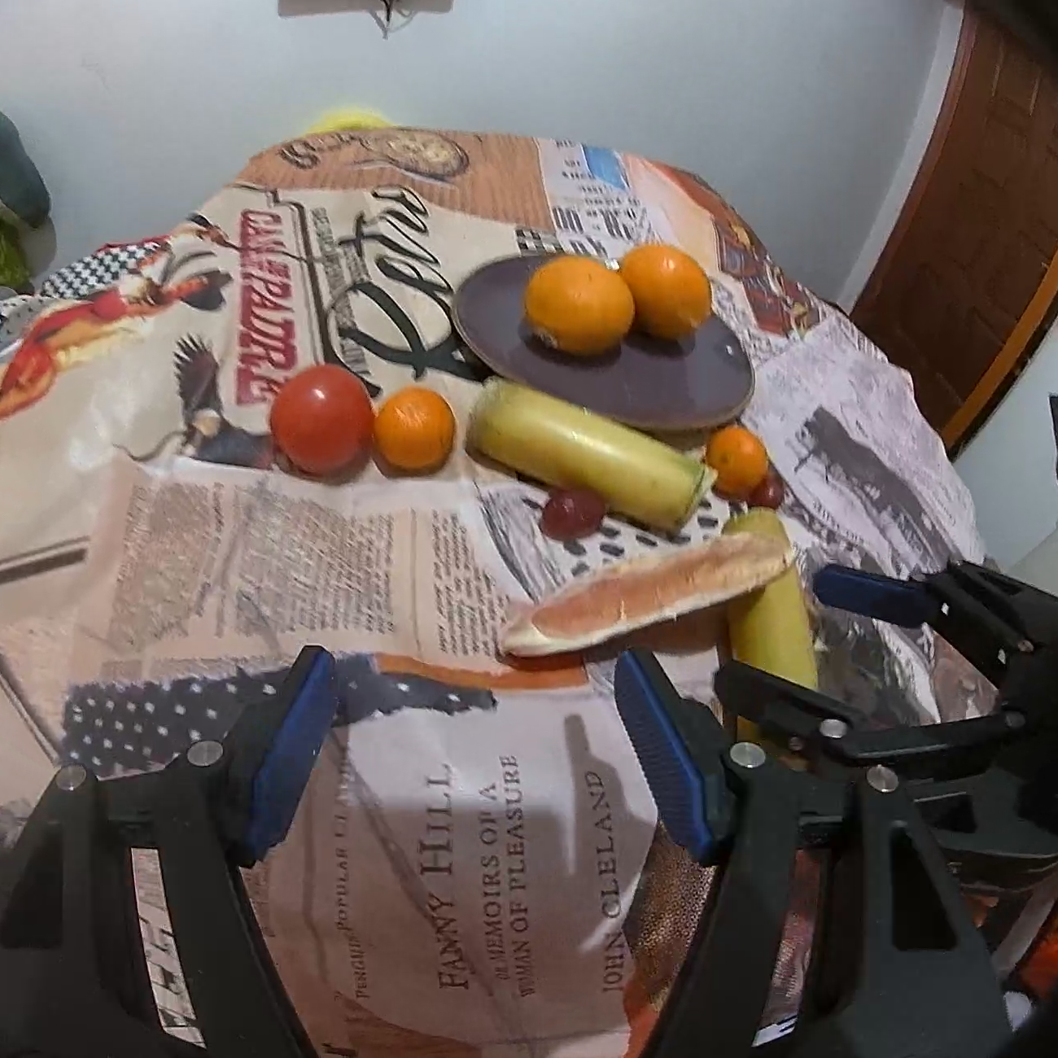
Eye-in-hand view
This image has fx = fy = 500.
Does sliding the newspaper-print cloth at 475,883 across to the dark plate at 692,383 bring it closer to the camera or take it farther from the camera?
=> Farther.
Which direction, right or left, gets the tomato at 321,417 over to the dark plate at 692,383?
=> Right.
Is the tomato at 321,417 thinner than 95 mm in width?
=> Yes.
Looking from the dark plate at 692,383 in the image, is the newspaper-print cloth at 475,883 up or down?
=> Down.
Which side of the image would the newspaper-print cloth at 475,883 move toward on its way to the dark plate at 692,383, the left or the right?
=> Right.
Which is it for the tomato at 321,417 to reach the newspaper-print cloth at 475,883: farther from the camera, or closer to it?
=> Closer.
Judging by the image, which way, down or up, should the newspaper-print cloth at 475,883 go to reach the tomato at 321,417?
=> Up.
